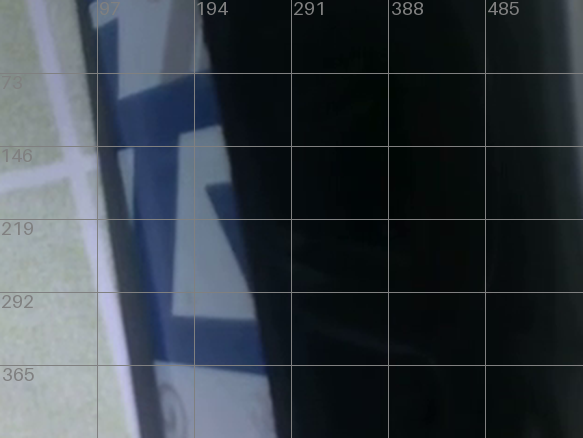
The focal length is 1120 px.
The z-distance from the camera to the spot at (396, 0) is 14.9cm.
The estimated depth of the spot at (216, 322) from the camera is 14.1cm.
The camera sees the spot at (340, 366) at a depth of 13.6cm.
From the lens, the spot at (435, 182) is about 14.9cm away.
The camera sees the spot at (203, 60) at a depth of 13.4cm.
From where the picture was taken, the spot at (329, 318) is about 13.7cm away.
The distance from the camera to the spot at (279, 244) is 13.5cm.
